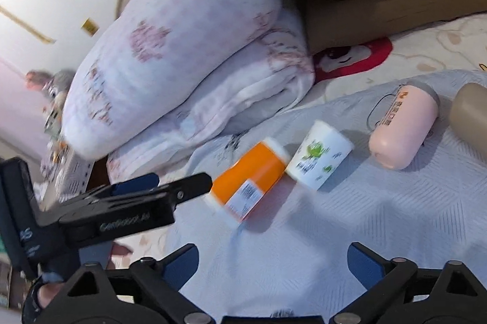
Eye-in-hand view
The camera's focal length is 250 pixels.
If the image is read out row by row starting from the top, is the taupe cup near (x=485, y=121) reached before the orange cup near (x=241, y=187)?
yes
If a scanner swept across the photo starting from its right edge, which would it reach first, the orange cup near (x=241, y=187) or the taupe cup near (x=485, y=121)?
the taupe cup
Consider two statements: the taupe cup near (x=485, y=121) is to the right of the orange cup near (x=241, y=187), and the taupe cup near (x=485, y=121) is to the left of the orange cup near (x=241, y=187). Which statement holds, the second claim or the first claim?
the first claim
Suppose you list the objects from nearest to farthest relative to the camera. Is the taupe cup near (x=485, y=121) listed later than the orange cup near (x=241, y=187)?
no
